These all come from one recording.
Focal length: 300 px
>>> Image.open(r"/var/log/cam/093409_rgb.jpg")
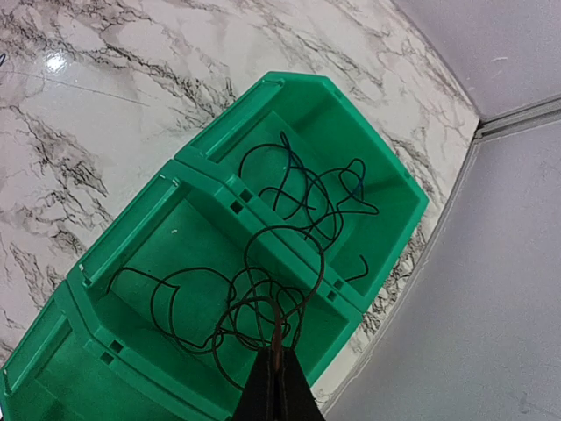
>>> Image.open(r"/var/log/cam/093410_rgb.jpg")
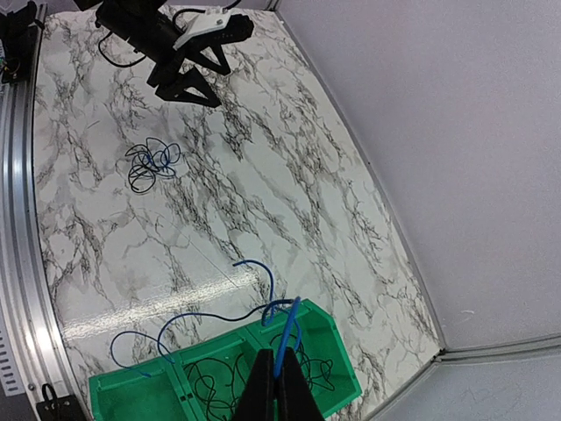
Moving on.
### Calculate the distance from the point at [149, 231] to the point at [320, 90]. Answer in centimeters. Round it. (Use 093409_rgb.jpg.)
About 17 centimetres

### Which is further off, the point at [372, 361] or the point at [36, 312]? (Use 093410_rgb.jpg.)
The point at [372, 361]

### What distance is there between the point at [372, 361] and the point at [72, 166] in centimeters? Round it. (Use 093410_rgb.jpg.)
About 66 centimetres

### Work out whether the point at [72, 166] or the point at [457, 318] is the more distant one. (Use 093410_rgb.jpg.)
The point at [457, 318]

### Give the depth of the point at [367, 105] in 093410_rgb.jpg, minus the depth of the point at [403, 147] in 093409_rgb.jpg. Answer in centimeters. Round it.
36 centimetres

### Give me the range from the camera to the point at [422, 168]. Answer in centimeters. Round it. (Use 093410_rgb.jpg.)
About 62 centimetres

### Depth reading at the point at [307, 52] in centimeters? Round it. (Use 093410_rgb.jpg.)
About 83 centimetres

